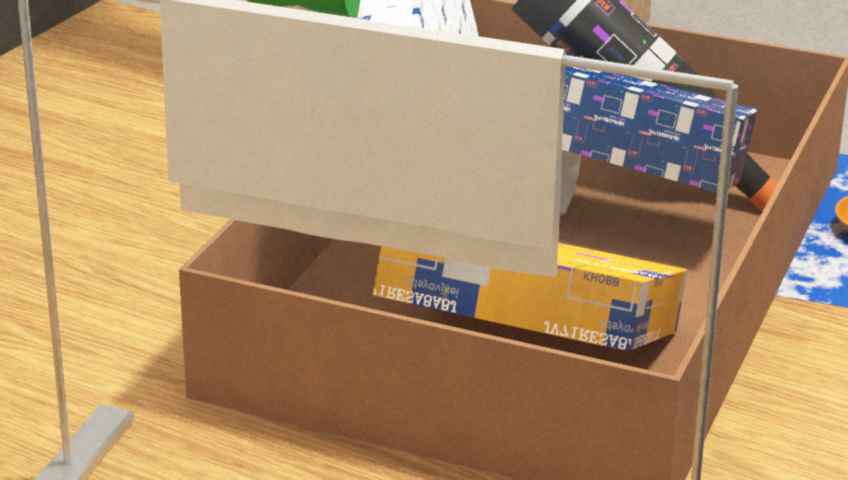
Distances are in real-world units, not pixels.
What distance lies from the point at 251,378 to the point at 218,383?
3.2 cm

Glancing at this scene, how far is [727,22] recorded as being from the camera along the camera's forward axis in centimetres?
380.8

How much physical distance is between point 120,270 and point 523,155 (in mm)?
638

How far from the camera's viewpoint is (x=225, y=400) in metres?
1.59

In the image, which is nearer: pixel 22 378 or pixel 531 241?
pixel 531 241

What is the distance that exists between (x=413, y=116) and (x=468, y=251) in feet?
0.34

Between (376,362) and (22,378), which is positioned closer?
(376,362)

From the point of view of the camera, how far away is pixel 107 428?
1.55 metres

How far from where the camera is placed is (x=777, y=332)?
67.10 inches

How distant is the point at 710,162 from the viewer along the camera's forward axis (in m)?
1.74

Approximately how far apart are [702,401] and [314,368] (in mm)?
365

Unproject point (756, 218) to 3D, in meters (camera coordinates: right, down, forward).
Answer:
(0.310, -0.020, 1.870)

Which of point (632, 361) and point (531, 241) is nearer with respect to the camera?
point (531, 241)

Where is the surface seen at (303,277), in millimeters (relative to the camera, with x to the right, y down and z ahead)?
(-106, 33, 1770)

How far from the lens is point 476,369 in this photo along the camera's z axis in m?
1.49

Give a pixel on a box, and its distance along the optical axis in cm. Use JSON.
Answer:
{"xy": [546, 304], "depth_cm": 155.3}

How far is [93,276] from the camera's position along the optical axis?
1.78m

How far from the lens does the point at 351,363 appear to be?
152.8cm
